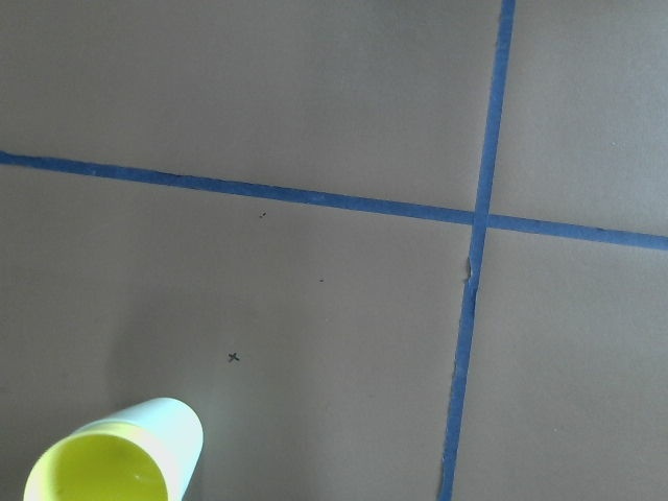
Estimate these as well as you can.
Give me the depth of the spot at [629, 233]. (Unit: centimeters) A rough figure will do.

35 centimeters

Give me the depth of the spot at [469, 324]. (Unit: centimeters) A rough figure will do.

35 centimeters

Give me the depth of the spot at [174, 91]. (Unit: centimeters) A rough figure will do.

36 centimeters

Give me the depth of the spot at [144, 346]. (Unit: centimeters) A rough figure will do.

35 centimeters

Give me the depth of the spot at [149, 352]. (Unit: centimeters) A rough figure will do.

35 centimeters

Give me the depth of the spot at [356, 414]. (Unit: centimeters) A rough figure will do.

35 centimeters

